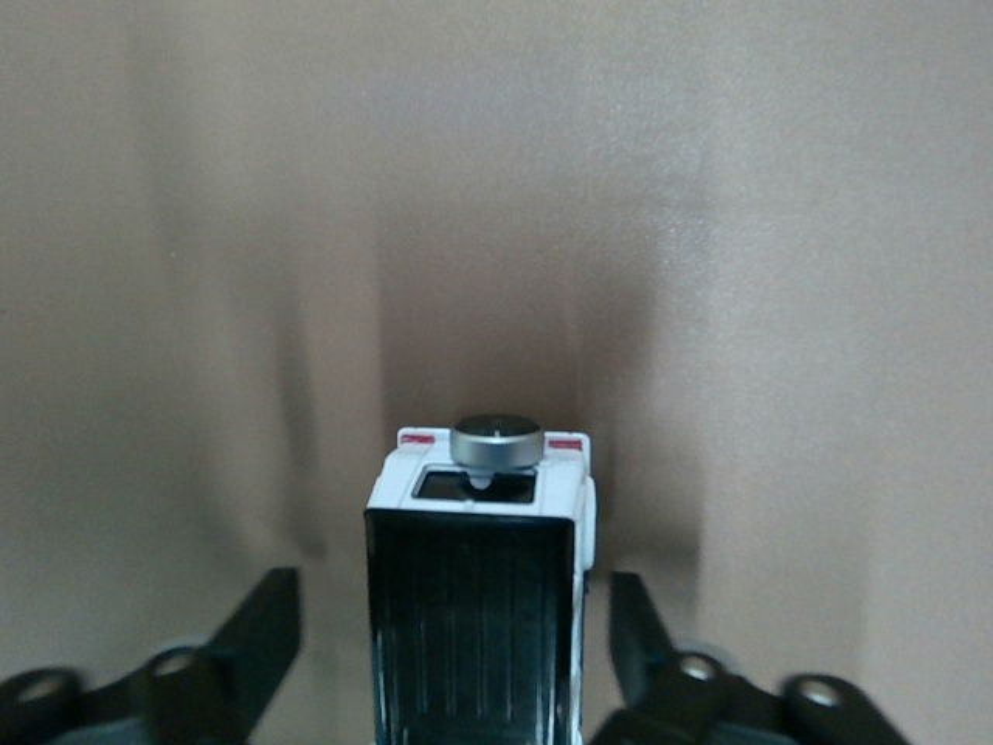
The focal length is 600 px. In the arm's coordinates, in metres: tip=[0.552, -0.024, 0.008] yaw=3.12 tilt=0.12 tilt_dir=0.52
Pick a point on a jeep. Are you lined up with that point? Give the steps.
Jeep: pixel (477, 598)
Going straight down, the gripper lands at: (460, 593)
Error right in the picture ≈ 0.010 m
Error up in the picture ≈ 0.020 m
Picture right, in the arm's axes = (cos(yaw), sin(yaw)) = (cos(3.12), sin(3.12)) = (-1.000, 0.022)
Picture up, in the arm's axes = (-sin(yaw), cos(yaw)) = (-0.022, -1.000)
Move = error right * picture right + error up * picture up = 0.010 * (-1.000, 0.022) + 0.020 * (-0.022, -1.000) = (-0.010, -0.020) m
Target = tip + move = (0.552, -0.024) + (-0.010, -0.020) = (0.542, -0.044) m
Length of the move = sqrt((-0.010)^2 + (-0.020)^2) = 0.022 m
Lined up (within 0.02 m)? 0.022 >= 0.02, so no
